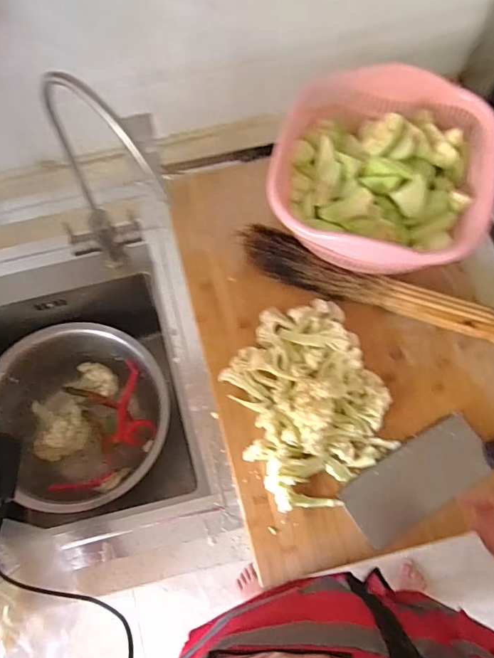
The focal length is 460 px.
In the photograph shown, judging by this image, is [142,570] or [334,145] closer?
[142,570]

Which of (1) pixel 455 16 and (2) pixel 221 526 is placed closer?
(2) pixel 221 526

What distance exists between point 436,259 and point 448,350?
0.474 feet

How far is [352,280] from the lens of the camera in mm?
635

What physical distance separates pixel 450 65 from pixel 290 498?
0.631 meters

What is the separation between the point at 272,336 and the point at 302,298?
8.7 centimetres

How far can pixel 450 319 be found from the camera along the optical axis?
2.036 ft

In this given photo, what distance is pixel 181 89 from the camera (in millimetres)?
678

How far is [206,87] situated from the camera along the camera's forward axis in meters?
0.685

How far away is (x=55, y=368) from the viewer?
76.0cm

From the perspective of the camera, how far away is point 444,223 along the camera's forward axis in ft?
1.972

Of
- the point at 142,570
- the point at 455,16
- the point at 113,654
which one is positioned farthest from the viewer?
the point at 113,654

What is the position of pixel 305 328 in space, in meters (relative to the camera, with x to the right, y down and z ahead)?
(0.075, 0.009, 0.626)

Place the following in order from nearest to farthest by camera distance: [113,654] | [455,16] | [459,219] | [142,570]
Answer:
[142,570] → [459,219] → [455,16] → [113,654]

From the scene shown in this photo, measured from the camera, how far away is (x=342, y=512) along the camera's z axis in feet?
1.775

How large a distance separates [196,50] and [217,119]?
91 millimetres

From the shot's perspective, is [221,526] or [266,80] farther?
[266,80]

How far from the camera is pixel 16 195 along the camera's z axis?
0.755 metres

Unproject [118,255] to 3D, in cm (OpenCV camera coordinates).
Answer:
(-18.8, -9.5, 69.7)

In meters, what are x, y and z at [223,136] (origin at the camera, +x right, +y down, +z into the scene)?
(-0.037, -0.265, 0.741)

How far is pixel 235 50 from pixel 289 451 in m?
0.511

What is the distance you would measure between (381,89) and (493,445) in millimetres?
481

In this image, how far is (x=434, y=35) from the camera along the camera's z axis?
27.63 inches
